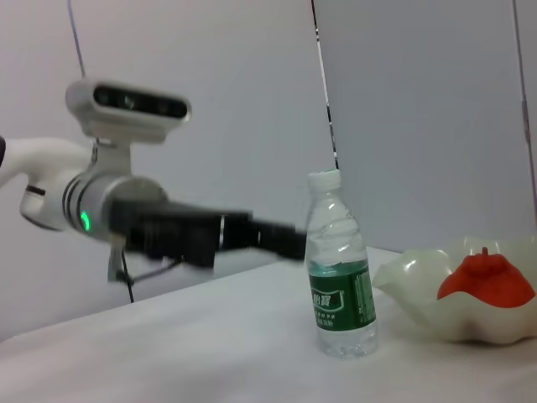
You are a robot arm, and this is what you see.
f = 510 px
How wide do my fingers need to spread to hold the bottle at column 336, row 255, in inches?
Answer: 2.2 in or so.
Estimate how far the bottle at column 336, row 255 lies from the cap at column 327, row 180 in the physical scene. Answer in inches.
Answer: 2.8 in or so.
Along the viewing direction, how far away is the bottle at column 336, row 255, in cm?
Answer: 47.1 cm, roughly.
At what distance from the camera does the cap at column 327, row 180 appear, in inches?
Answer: About 18.7 in.
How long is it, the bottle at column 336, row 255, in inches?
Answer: Roughly 6.9 in at its longest.
